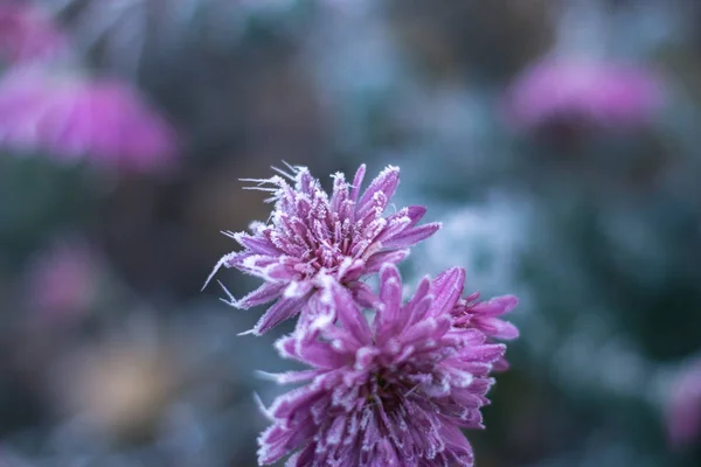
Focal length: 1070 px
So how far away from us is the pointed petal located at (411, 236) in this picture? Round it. 22 cm
